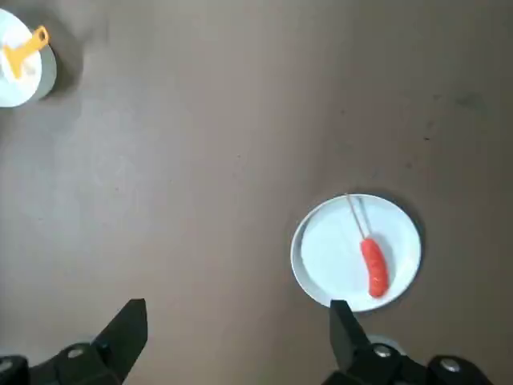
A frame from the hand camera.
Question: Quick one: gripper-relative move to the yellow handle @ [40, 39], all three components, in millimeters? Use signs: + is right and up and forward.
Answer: [-259, +217, +248]

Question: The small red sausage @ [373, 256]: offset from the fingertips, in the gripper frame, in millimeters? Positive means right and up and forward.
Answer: [+170, -65, +274]

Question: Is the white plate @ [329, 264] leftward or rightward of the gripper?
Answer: right

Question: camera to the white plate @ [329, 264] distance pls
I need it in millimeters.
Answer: 468

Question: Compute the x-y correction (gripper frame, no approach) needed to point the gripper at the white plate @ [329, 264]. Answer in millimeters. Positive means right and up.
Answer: [+115, -87]

